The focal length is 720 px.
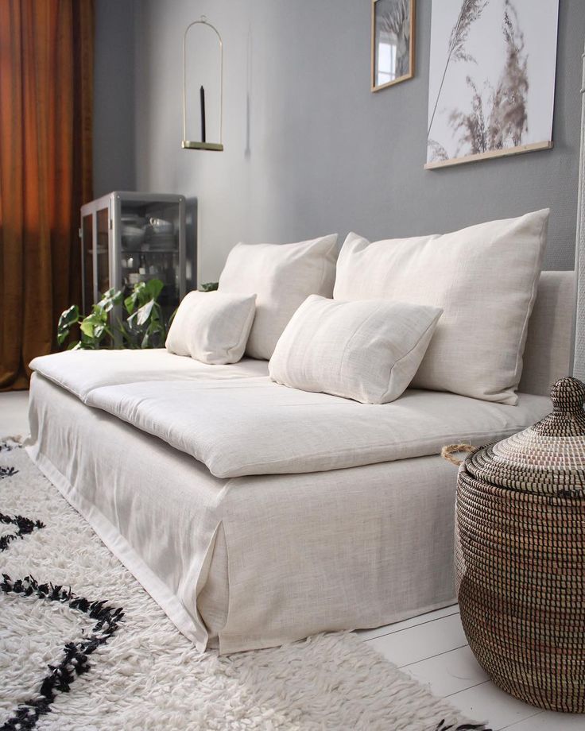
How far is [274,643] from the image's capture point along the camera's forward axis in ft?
4.70

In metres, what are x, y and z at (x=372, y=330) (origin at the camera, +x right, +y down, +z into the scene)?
(0.21, -0.09, 1.90)

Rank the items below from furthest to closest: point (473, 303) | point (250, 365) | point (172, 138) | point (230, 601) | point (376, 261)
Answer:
point (172, 138), point (250, 365), point (376, 261), point (473, 303), point (230, 601)

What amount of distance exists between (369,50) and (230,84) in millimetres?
1302

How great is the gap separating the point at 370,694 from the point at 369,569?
0.96 feet

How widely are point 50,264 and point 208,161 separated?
149cm

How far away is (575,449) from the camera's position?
1.23m

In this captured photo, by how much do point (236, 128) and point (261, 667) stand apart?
3.08 m

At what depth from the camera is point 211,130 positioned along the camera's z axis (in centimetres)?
412

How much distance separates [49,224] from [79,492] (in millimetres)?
3112

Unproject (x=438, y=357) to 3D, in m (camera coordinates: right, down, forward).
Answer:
(0.40, -0.02, 1.95)

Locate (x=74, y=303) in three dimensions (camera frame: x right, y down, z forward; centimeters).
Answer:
(-155, -44, 509)

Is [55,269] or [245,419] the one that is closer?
[245,419]

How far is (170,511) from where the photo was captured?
1563mm

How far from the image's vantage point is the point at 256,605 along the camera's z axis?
140 cm

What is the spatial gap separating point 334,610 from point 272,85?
8.89 ft

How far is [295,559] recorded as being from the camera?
143 centimetres

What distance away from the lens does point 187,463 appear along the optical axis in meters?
1.61

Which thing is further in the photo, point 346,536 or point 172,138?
point 172,138

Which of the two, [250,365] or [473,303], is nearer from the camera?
[473,303]

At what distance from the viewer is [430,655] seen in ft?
4.70

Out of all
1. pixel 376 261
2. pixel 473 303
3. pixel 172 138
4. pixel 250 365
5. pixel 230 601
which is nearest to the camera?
pixel 230 601

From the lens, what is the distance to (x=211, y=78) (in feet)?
13.4
